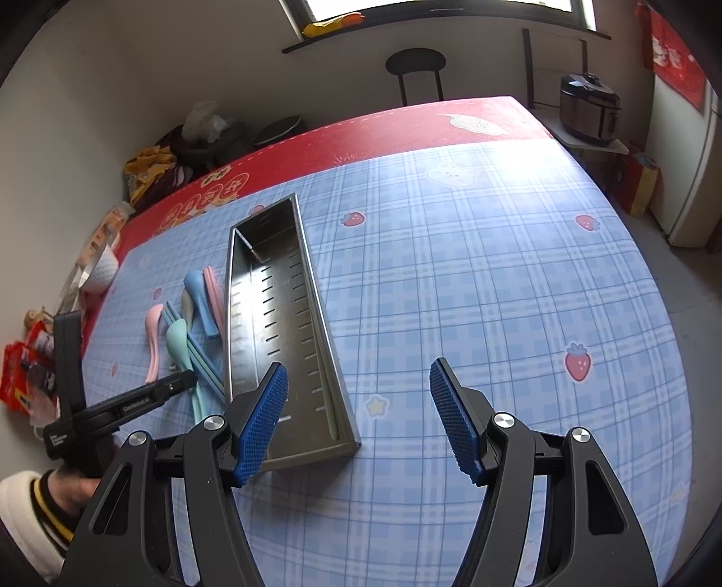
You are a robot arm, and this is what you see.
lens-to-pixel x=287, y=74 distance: 90.1cm.
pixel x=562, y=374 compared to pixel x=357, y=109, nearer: Pixel x=562, y=374.
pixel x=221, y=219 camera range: 43.2cm.
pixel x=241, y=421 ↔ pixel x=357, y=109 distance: 132.2cm.
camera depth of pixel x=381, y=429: 18.7cm.
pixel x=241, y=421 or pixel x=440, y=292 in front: Pixel x=241, y=421.
